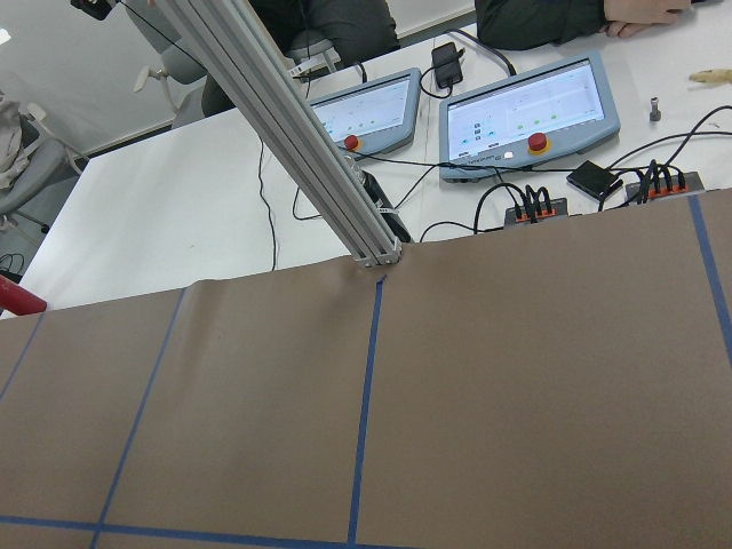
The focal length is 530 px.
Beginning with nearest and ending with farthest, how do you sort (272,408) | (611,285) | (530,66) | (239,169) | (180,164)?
(611,285), (272,408), (530,66), (239,169), (180,164)

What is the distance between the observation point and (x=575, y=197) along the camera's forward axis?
0.82m

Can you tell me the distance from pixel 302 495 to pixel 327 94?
953 mm

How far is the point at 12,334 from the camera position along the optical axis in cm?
113.3

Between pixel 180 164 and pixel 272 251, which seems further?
pixel 180 164

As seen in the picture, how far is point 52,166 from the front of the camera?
2.80 m

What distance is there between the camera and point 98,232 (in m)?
1.43

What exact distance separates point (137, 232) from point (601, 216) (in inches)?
43.66

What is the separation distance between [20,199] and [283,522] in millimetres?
2787

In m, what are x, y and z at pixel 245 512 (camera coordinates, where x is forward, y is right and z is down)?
(0.653, -0.151, 0.297)

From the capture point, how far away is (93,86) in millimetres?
2989

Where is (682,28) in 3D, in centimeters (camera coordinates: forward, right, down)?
(91.5, 54.8, -42.6)

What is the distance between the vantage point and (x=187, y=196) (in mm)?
1339

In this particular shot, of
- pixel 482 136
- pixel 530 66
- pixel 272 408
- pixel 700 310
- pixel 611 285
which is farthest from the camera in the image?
pixel 530 66

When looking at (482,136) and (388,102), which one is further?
(388,102)

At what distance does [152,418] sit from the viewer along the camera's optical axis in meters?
0.81

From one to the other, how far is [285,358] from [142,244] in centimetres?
72.3

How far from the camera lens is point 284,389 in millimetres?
732

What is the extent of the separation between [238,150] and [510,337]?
0.96 metres

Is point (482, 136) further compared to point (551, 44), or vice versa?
point (551, 44)

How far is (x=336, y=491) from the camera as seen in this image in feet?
2.02

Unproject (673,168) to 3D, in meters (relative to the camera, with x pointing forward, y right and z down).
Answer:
(0.741, 0.429, -0.146)

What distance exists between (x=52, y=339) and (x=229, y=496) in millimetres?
612
